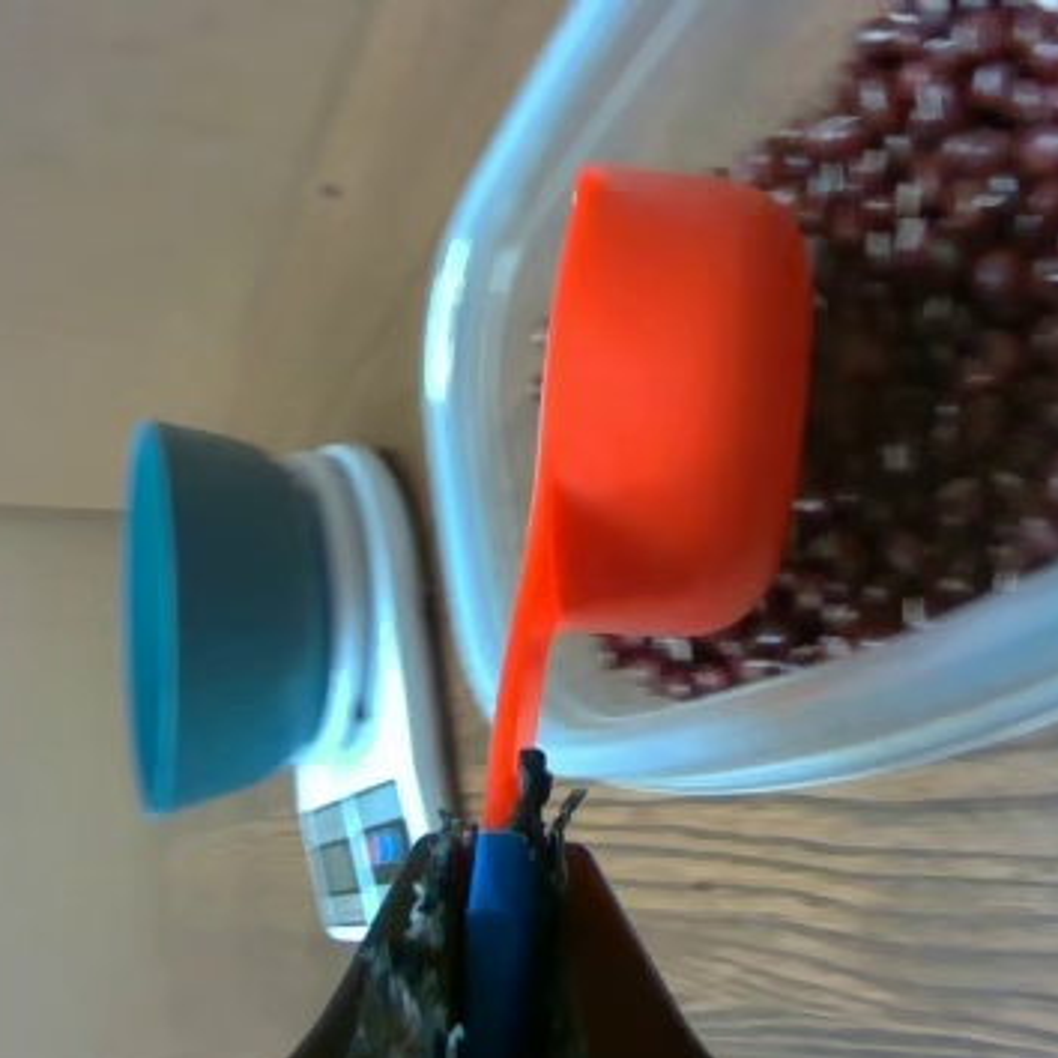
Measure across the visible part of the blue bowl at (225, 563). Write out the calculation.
Real size ≈ 13.7 cm
Edges: (228, 440), (228, 790)
Size in pixels = 790 − 440 = 350 px
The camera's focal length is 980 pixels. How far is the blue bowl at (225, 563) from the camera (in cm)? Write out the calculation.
Distance = focal length × real size ÷ size in pixels = 980 × 13.7 ÷ 350 = 38.4 cm
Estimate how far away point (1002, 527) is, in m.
0.14
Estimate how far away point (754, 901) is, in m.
0.23
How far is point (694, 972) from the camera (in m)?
0.25
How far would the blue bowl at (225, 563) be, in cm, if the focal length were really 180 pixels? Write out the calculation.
Distance = focal length × real size ÷ size in pixels = 180 × 13.7 ÷ 350 = 7.0 cm
